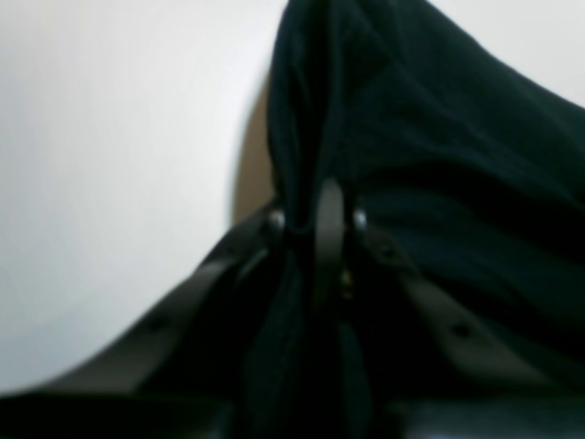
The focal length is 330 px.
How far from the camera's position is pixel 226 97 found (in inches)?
4.97

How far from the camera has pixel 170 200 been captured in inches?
4.60

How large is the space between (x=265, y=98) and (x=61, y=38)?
0.07 meters

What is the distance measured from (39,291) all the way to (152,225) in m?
0.04

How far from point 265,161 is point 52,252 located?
2.98 inches

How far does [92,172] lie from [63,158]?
0.034 feet

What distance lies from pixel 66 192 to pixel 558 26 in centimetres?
22.9

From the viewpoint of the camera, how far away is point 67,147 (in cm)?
11.5

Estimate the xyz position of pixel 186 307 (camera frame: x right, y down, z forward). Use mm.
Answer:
(-21, 17, 66)

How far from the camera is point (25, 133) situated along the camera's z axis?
0.11 meters

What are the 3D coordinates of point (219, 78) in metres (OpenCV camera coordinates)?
(-0.028, -0.053, 0.127)

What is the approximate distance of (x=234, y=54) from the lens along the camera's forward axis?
0.425ft

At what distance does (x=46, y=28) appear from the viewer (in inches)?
4.80

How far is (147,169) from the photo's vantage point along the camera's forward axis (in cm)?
11.8

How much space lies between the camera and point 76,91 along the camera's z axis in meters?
0.12

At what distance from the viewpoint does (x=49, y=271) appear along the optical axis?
0.11 m

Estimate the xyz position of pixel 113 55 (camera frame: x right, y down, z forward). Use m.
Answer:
(-0.065, -0.060, 0.123)
